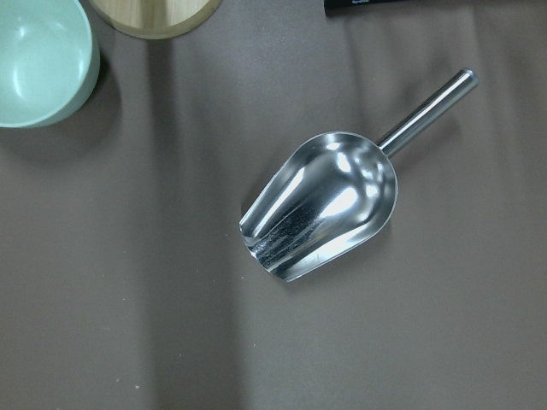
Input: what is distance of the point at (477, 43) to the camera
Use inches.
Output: ~14.5 in.
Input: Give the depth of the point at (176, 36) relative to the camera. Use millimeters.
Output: ~382 mm.
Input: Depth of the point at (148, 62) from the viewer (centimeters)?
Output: ~38.2 cm.
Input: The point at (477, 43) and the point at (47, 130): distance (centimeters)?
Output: ~41.8 cm.
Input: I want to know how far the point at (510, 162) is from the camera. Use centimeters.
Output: ~36.2 cm.
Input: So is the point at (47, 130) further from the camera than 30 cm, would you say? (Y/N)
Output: Y.
